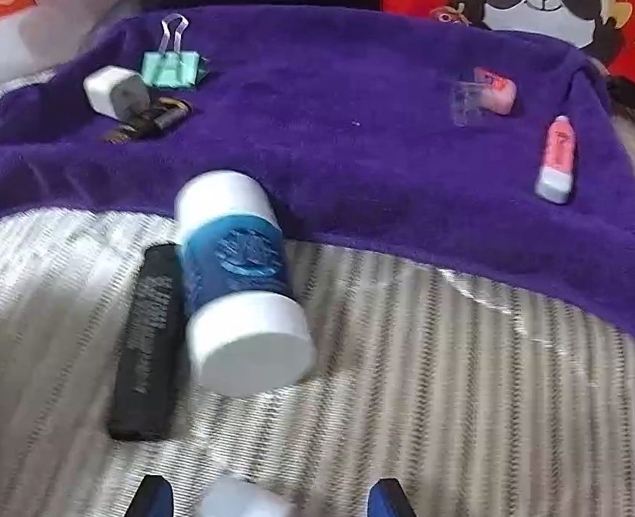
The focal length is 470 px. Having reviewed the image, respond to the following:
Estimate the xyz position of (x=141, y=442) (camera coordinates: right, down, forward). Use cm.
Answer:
(-5.6, 5.7, 13.2)

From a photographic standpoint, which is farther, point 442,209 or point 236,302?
point 442,209

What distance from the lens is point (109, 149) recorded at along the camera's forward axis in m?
0.185

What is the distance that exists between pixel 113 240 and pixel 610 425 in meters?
0.217

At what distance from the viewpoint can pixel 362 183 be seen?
16.7 centimetres

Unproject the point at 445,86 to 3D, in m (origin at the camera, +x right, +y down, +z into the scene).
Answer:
(0.084, -0.116, 0.286)

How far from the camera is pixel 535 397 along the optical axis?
14.4 cm

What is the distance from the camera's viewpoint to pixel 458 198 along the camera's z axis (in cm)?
15.9

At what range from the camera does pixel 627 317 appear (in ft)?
0.512

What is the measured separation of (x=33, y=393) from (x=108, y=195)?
97 mm

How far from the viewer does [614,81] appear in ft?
0.973

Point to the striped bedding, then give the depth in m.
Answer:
(524, 459), 0.129 m

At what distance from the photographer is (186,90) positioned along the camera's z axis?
0.288 m

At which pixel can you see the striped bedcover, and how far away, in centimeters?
(524,497), 12.0 centimeters

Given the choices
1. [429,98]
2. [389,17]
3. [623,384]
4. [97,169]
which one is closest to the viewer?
[623,384]

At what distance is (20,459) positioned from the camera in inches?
4.93

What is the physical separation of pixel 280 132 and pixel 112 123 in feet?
0.363

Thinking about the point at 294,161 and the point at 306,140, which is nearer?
the point at 294,161

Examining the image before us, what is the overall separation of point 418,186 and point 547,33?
25.1 centimetres
